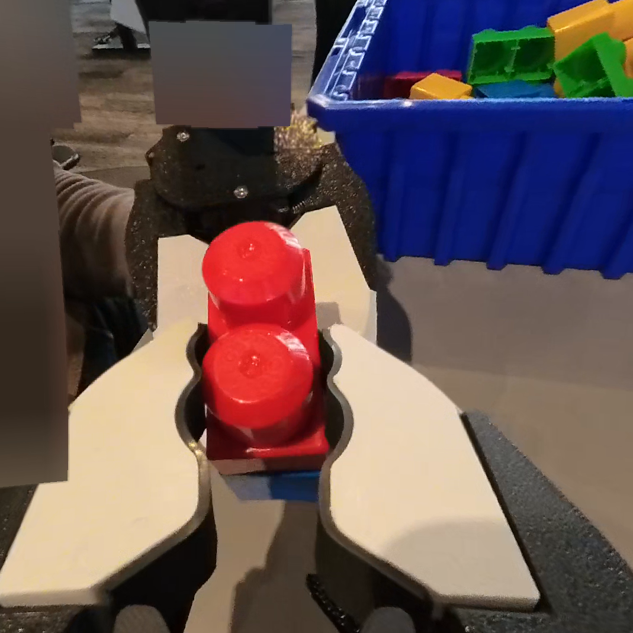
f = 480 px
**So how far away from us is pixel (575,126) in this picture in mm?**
244mm

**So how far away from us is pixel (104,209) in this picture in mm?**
318mm

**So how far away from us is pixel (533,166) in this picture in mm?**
270mm

